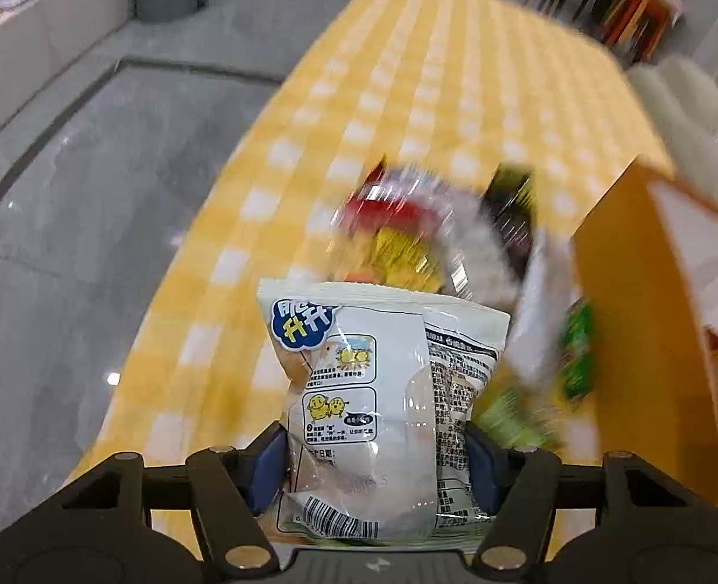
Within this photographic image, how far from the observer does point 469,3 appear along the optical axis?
0.737 meters

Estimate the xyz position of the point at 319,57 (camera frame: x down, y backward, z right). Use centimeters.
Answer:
(-28.5, -47.2, -5.0)

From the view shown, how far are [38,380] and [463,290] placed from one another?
0.690 meters

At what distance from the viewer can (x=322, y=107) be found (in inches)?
16.18

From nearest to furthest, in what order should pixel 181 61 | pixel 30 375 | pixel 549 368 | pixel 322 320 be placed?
1. pixel 322 320
2. pixel 549 368
3. pixel 30 375
4. pixel 181 61

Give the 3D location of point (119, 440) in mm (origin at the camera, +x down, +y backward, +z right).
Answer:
(83, -214, -140)

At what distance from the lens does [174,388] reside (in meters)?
0.238

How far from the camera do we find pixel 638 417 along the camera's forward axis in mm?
232

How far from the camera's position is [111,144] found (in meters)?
0.876

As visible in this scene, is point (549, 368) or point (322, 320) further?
point (549, 368)

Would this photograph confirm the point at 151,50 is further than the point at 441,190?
Yes

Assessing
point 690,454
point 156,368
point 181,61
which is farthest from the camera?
point 181,61

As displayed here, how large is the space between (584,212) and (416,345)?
36.4 cm

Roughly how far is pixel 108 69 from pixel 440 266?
1311 millimetres

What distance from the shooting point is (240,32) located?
1.252 meters

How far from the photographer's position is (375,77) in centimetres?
46.6

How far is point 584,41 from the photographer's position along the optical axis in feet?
2.682

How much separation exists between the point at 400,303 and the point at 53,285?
2.564ft

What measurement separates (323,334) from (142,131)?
101.1cm

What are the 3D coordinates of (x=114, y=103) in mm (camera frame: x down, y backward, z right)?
(-517, -960, -659)

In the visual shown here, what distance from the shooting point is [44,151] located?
2.735 feet

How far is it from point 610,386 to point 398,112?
1.094 ft

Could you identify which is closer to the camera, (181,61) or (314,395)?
(314,395)
